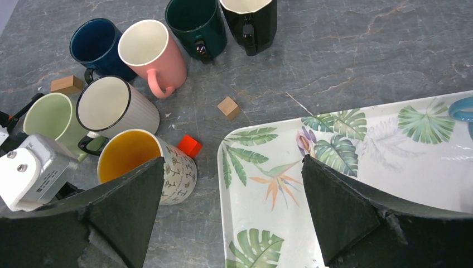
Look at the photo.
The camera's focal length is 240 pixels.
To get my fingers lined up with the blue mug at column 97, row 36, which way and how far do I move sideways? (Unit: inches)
Looks like 9.8 inches to the left.

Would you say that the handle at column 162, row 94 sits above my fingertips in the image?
Yes.

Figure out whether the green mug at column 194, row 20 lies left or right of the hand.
For the green mug at column 194, row 20, it's left.

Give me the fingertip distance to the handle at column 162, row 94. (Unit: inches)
Looks like 9.9 inches.

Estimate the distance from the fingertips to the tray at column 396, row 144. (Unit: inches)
approx 11.6 inches

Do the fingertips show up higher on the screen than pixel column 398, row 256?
Yes.

